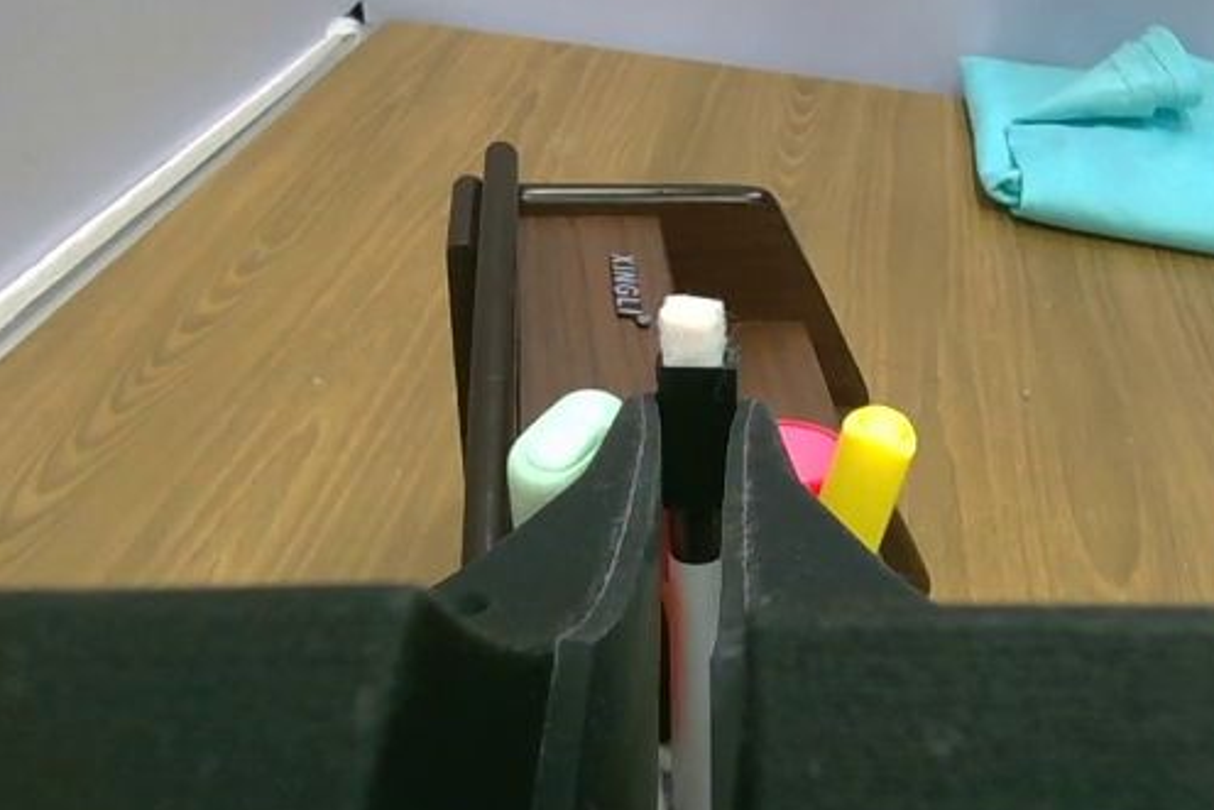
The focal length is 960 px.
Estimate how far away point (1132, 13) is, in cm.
63.2
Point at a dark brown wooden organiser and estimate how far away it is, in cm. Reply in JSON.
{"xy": [542, 331], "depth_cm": 22.8}
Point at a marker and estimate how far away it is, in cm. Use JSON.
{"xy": [875, 449], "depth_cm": 15.4}
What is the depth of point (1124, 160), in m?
0.526
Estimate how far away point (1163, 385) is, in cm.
42.5
